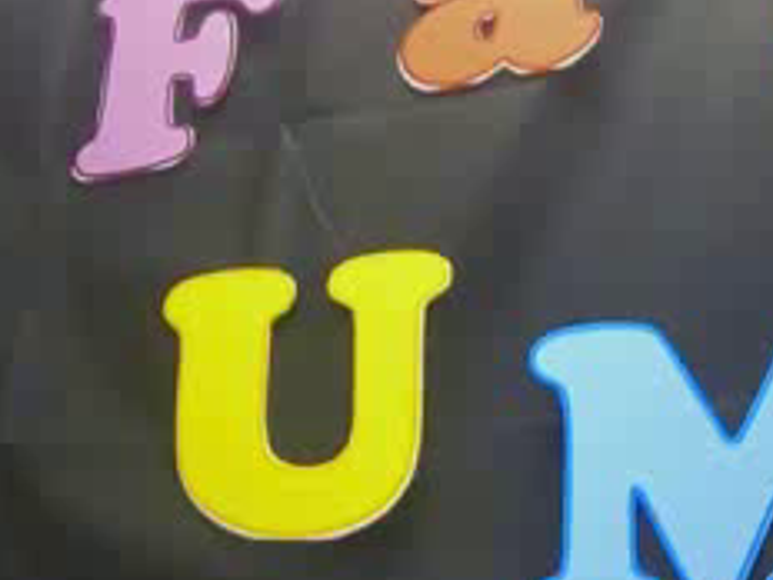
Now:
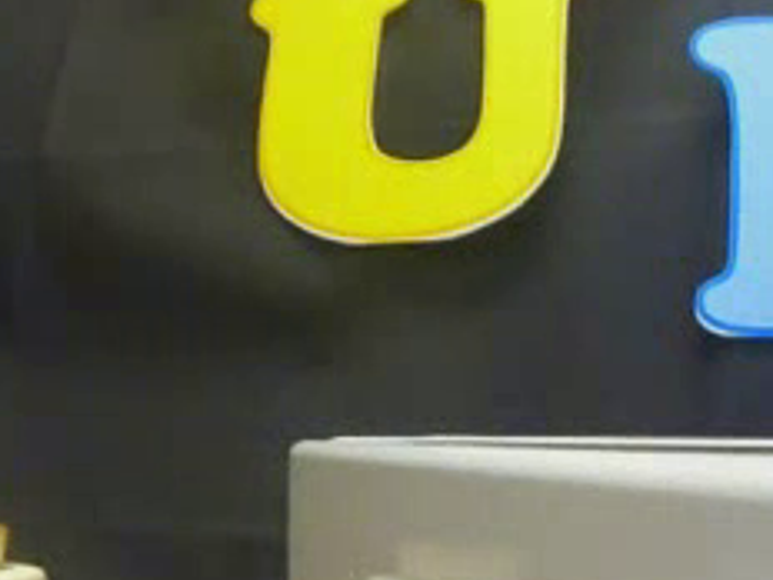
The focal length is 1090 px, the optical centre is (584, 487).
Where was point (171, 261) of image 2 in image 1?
[111, 542]
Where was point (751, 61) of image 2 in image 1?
[583, 371]
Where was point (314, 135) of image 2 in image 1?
[220, 436]
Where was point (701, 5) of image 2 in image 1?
[548, 300]
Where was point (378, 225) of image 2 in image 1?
[276, 522]
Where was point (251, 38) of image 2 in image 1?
[165, 336]
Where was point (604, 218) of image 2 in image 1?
[465, 515]
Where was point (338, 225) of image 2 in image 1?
[244, 521]
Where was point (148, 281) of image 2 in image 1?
[95, 556]
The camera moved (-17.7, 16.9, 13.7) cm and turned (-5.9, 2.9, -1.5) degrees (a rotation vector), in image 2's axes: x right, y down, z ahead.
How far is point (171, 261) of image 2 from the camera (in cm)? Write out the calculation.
Same point in image 1: (111, 542)
Lens distortion: too large to triangulate
Depth ≈ 89.4 cm
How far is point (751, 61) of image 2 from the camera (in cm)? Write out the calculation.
Same point in image 1: (583, 371)
Lens distortion: too large to triangulate
Depth ≈ 84.4 cm
